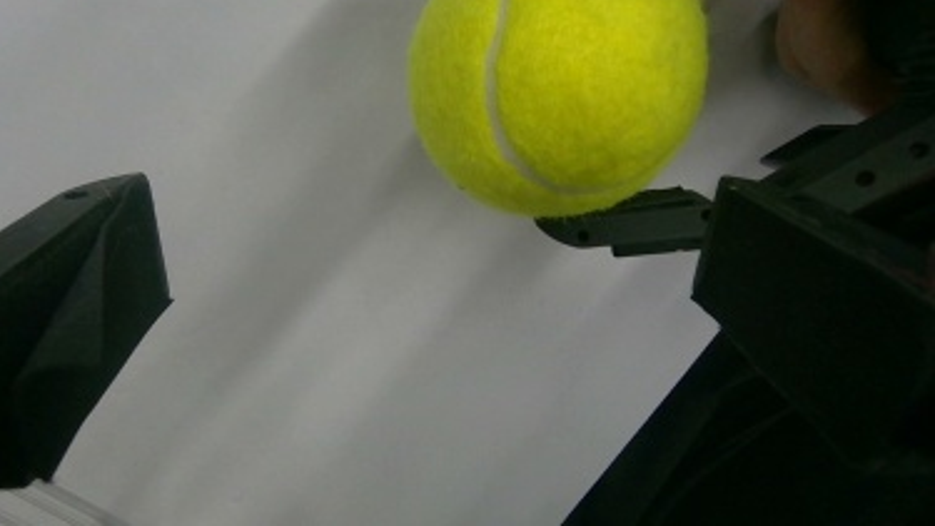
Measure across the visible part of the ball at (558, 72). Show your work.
Actual span ≈ 5.9 cm
Edges: (410, 72), (706, 72)
Span in pixels = 706 - 410 = 296 px
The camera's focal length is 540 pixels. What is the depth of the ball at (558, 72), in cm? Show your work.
Distance = focal length * actual span / span in pixels = 540 * 5.9 / 296 = 10.8 cm
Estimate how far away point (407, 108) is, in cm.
18.3
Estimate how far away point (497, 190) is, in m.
0.12
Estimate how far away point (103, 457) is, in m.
0.18
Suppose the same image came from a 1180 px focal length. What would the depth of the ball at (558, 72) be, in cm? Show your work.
Distance = focal length * actual span / span in pixels = 1180 * 5.9 / 296 = 23.5 cm
